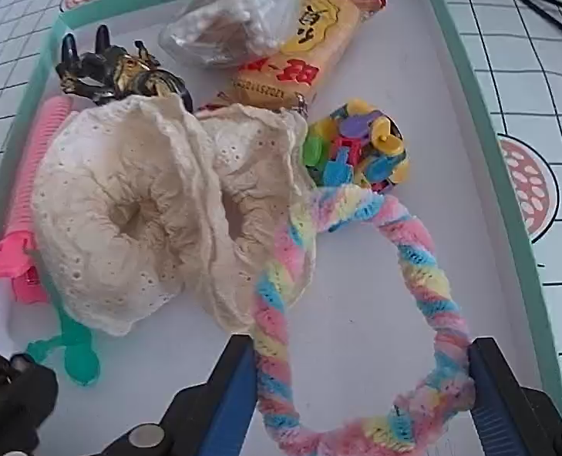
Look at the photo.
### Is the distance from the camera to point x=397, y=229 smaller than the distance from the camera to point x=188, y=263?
yep

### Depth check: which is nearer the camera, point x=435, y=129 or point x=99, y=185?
point x=99, y=185

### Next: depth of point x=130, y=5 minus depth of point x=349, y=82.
0.039 metres

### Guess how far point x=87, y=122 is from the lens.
0.167 metres

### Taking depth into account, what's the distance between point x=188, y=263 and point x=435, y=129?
0.125 metres

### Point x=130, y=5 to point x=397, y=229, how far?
0.232 metres

